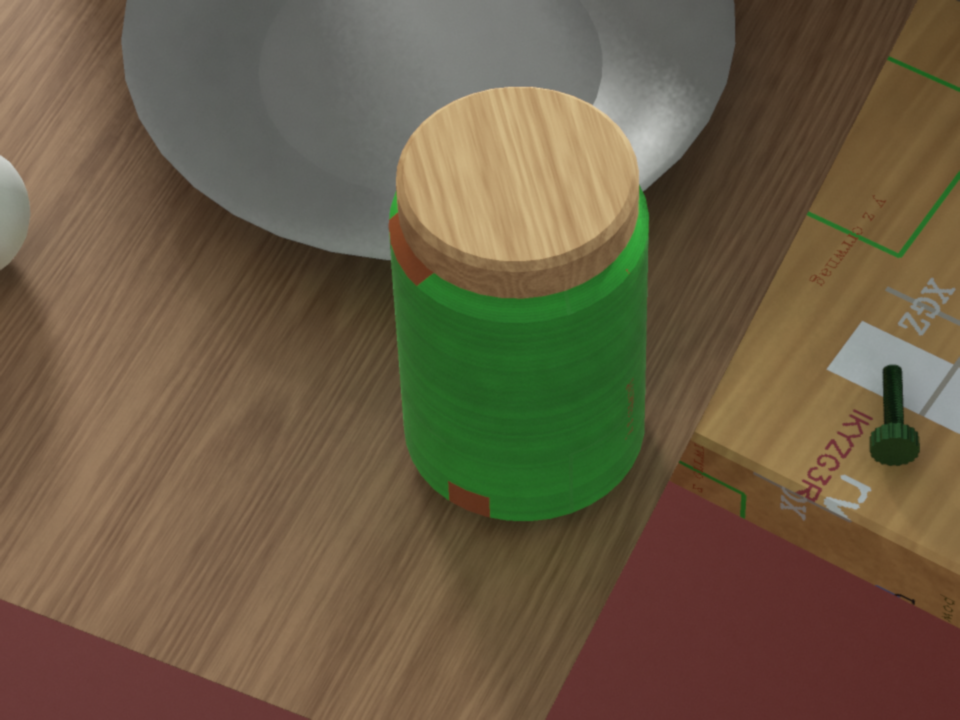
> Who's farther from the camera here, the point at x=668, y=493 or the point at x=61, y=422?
point at x=668, y=493
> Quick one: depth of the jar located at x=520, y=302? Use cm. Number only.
87.7
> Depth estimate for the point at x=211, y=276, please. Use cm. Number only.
101.6
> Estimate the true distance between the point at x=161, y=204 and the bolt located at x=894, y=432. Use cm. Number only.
24.1
